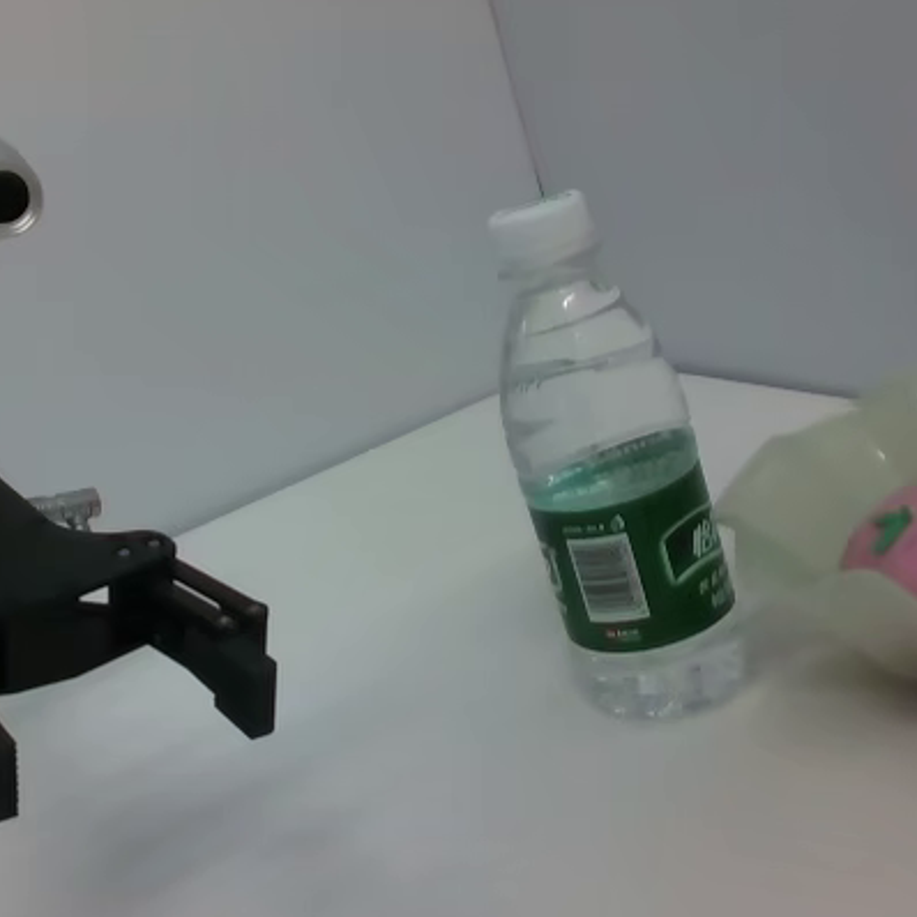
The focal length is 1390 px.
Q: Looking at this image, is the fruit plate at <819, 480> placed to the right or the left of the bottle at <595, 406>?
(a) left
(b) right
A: (b) right
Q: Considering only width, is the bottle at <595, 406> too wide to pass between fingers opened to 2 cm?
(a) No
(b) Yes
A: (b) Yes
